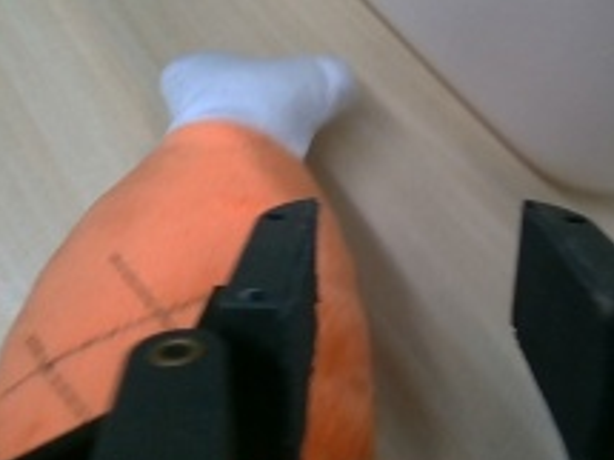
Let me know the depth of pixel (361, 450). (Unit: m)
Its depth is about 0.119m.

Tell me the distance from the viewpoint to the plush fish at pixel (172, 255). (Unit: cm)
I'd estimate 12.0cm.

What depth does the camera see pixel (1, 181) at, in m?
Somewhere near 0.194m.

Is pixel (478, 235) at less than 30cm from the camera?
Yep

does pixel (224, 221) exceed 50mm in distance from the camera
Yep

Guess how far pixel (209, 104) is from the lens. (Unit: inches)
I'd estimate 6.1in.

